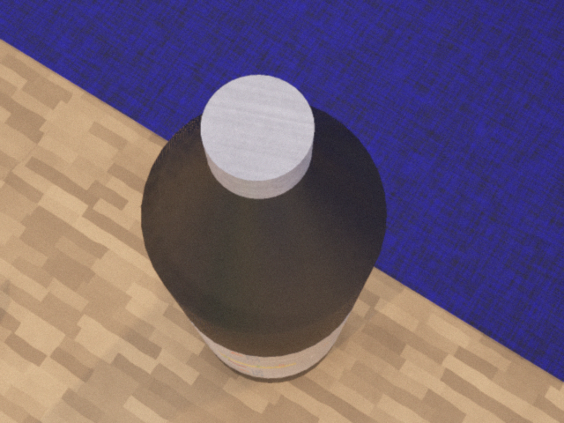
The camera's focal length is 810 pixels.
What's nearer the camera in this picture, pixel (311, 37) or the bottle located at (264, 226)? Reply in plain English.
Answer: The bottle located at (264, 226).
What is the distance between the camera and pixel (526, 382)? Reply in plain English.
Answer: Roughly 50.0 centimeters from the viewpoint.
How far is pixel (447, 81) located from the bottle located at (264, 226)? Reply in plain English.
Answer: Looks like 134.1 centimeters.
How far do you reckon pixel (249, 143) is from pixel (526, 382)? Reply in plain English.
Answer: roughly 35.2 centimeters
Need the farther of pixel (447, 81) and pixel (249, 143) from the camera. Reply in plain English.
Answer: It's pixel (447, 81).
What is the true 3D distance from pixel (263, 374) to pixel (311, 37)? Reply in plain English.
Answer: About 118.1 centimeters apart.
